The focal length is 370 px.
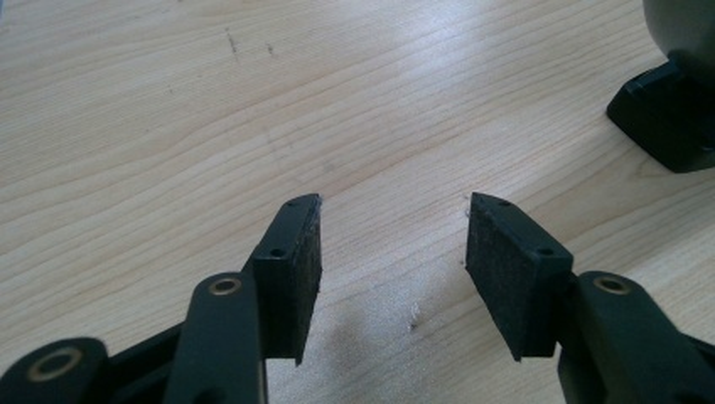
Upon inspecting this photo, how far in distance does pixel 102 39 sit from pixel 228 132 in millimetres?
141

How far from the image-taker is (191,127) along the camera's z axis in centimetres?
19.4

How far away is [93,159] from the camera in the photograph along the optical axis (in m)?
0.188

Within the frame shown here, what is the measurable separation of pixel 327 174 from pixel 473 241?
0.085m

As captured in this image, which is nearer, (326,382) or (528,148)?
(326,382)

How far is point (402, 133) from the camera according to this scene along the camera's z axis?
17.8 centimetres

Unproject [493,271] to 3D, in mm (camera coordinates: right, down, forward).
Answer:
(33, 17, 88)

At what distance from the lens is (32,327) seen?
14.4 cm

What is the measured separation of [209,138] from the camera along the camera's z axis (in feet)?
0.618

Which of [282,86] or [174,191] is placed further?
[282,86]

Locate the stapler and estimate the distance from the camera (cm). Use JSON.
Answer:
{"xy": [670, 113], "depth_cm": 14.9}

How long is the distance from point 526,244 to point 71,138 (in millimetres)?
231

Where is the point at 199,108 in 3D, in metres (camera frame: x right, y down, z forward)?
(-0.086, -0.051, 0.201)

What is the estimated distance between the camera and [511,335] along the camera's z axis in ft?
0.260

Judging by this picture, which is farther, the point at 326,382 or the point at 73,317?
the point at 73,317

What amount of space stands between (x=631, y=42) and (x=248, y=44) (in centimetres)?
21.9

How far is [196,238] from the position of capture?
158 millimetres

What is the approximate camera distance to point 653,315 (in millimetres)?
57
